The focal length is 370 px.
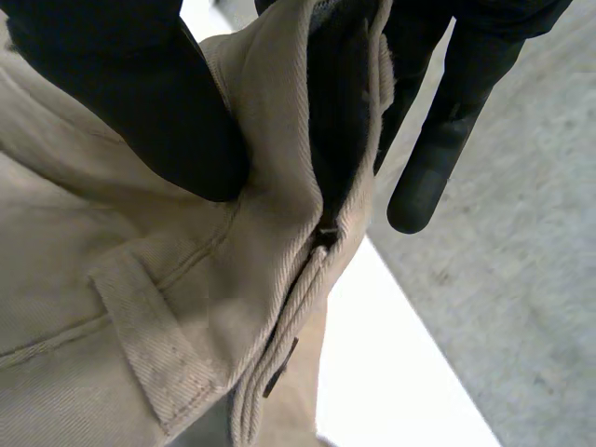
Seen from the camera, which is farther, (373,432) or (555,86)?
(555,86)

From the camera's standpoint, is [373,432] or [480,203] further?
[480,203]

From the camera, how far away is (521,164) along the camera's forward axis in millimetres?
572

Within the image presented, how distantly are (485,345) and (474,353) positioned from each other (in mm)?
23

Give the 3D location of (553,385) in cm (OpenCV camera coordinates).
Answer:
(39.9, 25.4, 56.0)

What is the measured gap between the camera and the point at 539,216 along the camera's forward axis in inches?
22.19

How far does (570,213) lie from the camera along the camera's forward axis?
545 mm

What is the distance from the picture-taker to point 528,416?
577 mm

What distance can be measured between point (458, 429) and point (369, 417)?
0.211 meters

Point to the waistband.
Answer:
[279, 242]

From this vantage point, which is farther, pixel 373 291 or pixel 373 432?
pixel 373 291

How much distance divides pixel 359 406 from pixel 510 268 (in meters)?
0.339

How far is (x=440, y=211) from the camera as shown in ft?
2.080

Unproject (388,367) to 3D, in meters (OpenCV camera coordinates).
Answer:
(0.133, 0.207, 0.515)

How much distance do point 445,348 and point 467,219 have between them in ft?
0.747

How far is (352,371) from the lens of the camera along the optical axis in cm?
46.3

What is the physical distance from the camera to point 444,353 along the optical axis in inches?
24.97

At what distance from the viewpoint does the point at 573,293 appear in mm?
545
